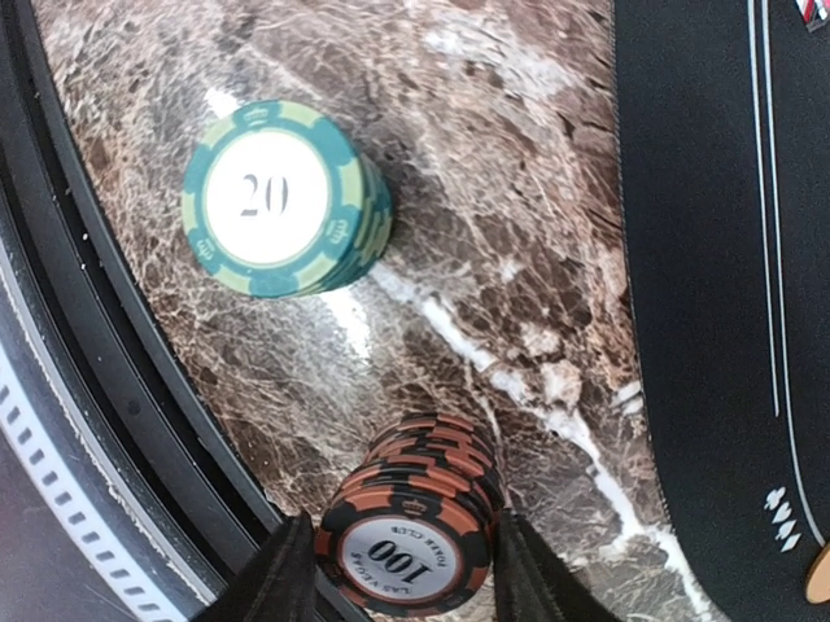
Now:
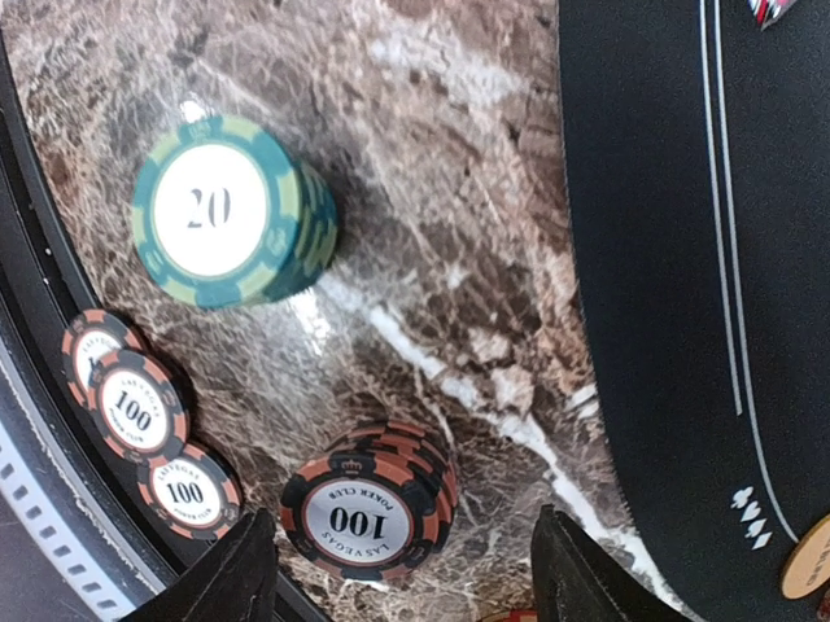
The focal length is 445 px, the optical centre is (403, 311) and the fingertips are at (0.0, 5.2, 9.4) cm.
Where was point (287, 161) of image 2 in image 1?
[349, 150]
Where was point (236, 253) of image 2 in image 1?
[293, 241]
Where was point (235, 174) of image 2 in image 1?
[294, 161]
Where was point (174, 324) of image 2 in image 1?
[218, 312]
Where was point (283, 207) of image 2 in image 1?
[345, 197]
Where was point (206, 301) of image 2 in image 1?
[261, 290]
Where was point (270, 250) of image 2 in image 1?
[330, 240]
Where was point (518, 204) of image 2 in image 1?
[572, 199]
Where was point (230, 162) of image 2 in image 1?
[289, 149]
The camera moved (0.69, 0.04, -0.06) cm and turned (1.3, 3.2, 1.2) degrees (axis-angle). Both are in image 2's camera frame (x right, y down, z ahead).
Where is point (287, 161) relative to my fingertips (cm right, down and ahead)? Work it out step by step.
In image 1: (349, 150)
Lens distortion: too large to triangulate
Depth by eye ≈ 7.8 cm
Right of the camera ≈ -2.2 cm
Down from the camera ≈ -2.8 cm
Offset = (right, down, depth) − fingertips = (-2.2, -2.8, 7.8) − (0.0, 5.2, 9.4) = (-2.2, -8.0, -1.6) cm
If I closed now, would that point be between the fingertips? no
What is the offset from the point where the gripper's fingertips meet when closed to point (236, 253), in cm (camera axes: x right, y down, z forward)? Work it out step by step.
In image 1: (293, 241)
Lens distortion: too large to triangulate
Depth by eye ≈ 8.2 cm
Right of the camera = (x − centre x) × depth / focal length = (236 − 403) × 8.2 / 445 = -3.1 cm
Down from the camera = (y − centre y) × depth / focal length = (253 − 311) × 8.2 / 445 = -1.1 cm
Offset = (right, down, depth) − fingertips = (-3.1, -1.1, 8.2) − (0.0, 5.2, 9.4) = (-3.1, -6.3, -1.2) cm
If I closed now, would that point be between the fingertips? no
